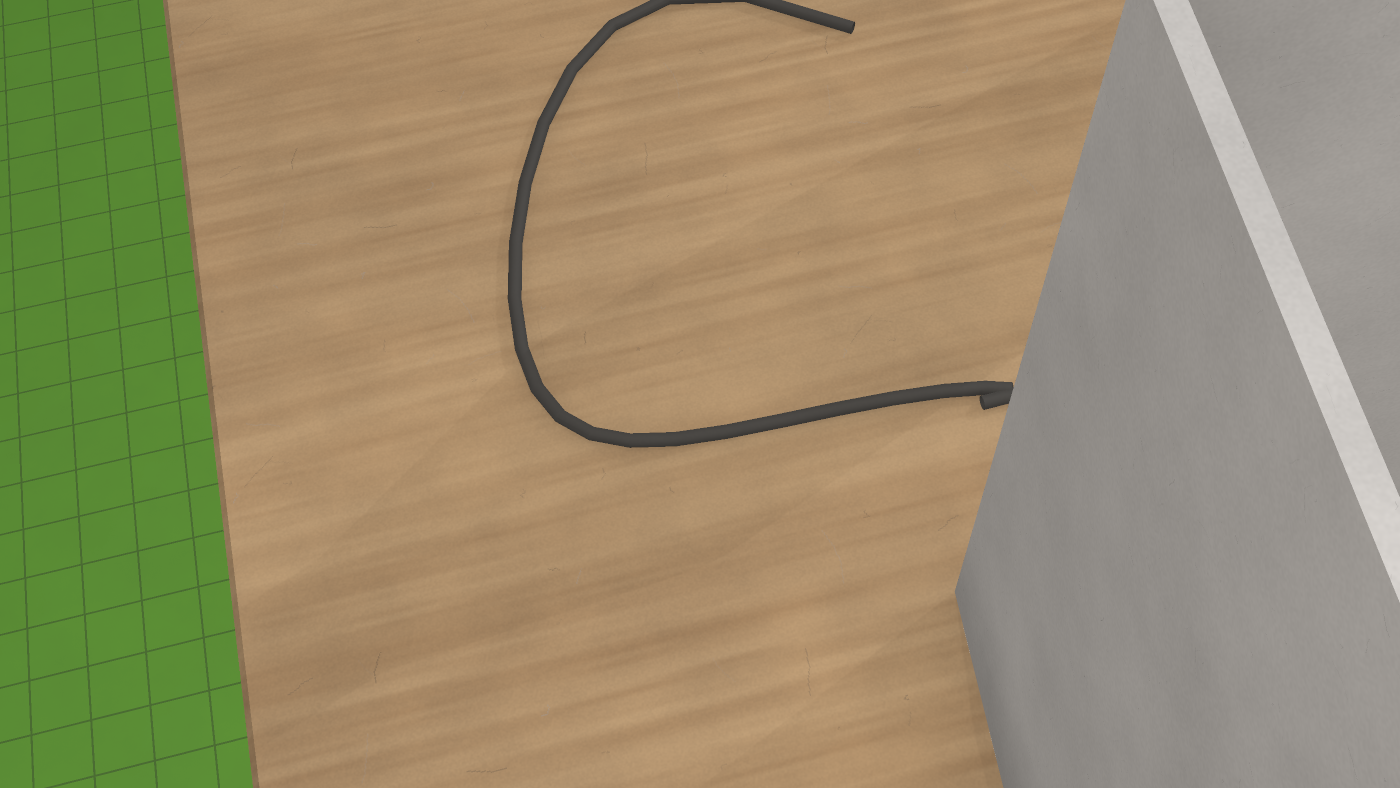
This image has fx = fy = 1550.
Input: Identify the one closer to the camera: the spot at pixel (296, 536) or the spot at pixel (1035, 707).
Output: the spot at pixel (1035, 707)
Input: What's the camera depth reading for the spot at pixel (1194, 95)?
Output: ~0.205 m
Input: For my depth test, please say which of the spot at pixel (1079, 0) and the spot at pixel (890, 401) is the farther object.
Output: the spot at pixel (1079, 0)
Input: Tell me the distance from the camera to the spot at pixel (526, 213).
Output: ~0.471 m
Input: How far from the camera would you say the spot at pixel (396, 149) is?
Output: ~0.489 m
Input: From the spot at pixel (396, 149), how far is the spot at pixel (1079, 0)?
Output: ~0.230 m
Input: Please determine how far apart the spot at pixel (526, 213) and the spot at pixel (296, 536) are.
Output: ~0.121 m
